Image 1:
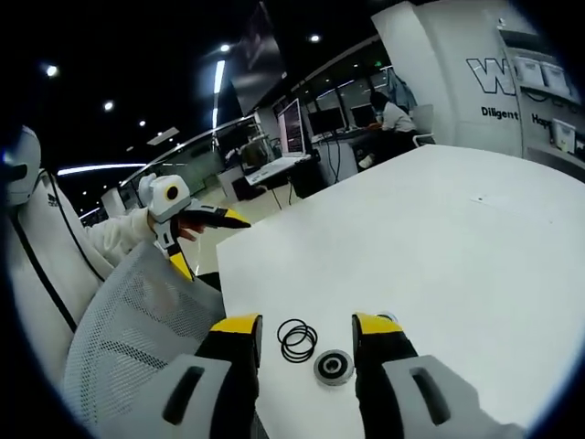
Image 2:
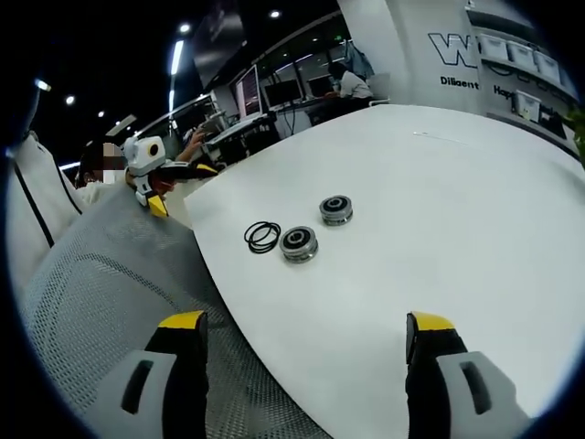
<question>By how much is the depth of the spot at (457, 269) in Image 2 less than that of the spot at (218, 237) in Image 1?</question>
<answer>2.472m</answer>
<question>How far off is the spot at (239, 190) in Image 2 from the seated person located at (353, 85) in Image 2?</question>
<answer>1.974m</answer>
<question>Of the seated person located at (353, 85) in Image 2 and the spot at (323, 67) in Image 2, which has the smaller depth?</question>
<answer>The seated person located at (353, 85) in Image 2</answer>
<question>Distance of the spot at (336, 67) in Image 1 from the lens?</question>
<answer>2.973m</answer>
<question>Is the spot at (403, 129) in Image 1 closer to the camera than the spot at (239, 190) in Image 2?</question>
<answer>No</answer>
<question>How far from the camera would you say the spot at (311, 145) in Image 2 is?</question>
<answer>0.527m</answer>
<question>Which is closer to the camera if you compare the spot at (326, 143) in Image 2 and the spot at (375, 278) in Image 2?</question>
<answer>The spot at (375, 278) in Image 2</answer>
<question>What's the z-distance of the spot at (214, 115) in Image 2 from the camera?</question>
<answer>3.327m</answer>
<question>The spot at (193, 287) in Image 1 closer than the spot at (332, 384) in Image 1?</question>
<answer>No</answer>
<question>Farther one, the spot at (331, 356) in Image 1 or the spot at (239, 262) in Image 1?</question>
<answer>The spot at (239, 262) in Image 1</answer>
